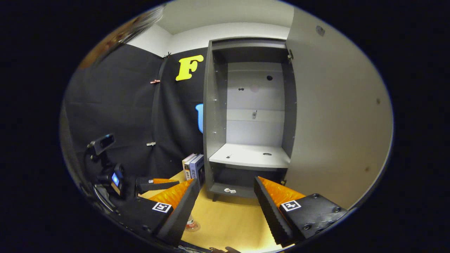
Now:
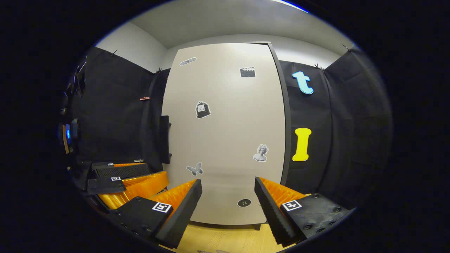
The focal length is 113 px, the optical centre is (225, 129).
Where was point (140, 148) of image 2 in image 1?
[152, 132]
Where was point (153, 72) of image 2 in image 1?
[162, 56]
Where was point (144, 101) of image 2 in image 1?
[155, 84]
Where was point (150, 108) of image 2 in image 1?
[161, 91]
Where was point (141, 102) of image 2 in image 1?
[152, 85]
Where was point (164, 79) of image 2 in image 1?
[175, 63]
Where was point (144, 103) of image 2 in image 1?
[154, 86]
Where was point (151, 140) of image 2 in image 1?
[164, 123]
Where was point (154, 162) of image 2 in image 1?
[167, 145]
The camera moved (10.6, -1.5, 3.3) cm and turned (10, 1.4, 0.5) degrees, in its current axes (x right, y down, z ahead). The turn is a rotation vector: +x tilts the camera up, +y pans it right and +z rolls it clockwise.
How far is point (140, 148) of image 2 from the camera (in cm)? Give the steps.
Same point in image 1: (152, 132)
Lens distortion: too large to triangulate
Depth: about 87.3 cm
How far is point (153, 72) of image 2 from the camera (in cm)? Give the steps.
Same point in image 1: (162, 56)
Lens distortion: too large to triangulate
Depth: about 104.4 cm
